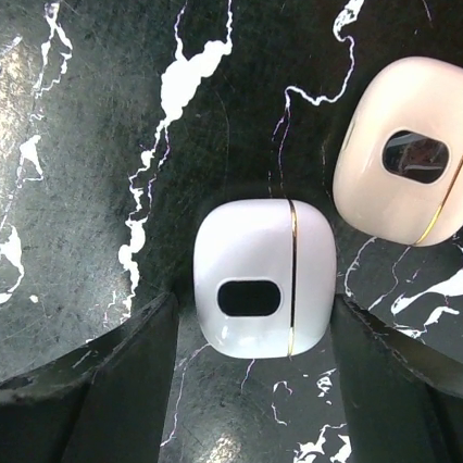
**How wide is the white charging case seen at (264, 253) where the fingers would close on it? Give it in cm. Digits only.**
4

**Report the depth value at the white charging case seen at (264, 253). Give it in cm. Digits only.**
12

